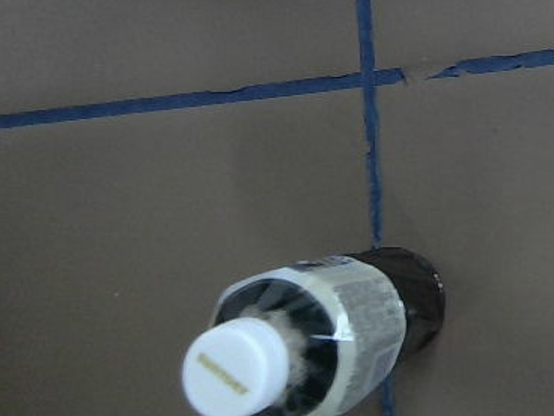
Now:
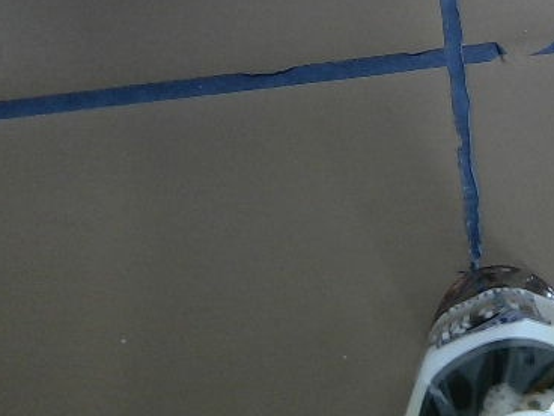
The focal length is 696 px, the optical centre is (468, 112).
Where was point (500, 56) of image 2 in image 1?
[403, 79]
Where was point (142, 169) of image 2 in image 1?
[133, 164]
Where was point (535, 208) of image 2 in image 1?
[423, 202]
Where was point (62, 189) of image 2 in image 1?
[77, 178]
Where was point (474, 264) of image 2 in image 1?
[375, 246]
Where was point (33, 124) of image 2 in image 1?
[59, 128]
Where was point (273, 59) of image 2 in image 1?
[231, 80]
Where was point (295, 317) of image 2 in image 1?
[239, 281]
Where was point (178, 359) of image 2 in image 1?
[153, 309]
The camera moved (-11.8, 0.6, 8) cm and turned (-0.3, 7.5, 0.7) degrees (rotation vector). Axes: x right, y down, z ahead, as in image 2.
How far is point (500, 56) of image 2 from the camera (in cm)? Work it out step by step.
In image 1: (403, 79)
Lens distortion: small
Without the rotation = (403, 79) rotated by (0.3, -7.5, -0.7) degrees = (309, 76)
Shift in x = 309 - 500 = -191 px
Pixels from centre = 309 - 468 = -159 px
Depth = (focal length * move right - pixels from centre * move ahead) / shift = (696 * (-11.8) - (-159) * 8) / (-191) = (-8212.8 - (-1272)) / (-191) = -6940.8 / (-191) = 36.3 cm
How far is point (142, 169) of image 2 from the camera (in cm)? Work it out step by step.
In image 1: (133, 164)
Lens distortion: small
Without the rotation = (133, 164) rotated by (0.3, -7.5, -0.7) degrees = (13, 169)
Shift in x = 13 - 142 = -129 px
Pixels from centre = 13 - 468 = -455 px
Depth = (focal length * move right - pixels from centre * move ahead) / shift = (696 * (-11.8) - (-455) * 8) / (-129) = (-8212.8 - (-3640)) / (-129) = -4572.8 / (-129) = 35.4 cm
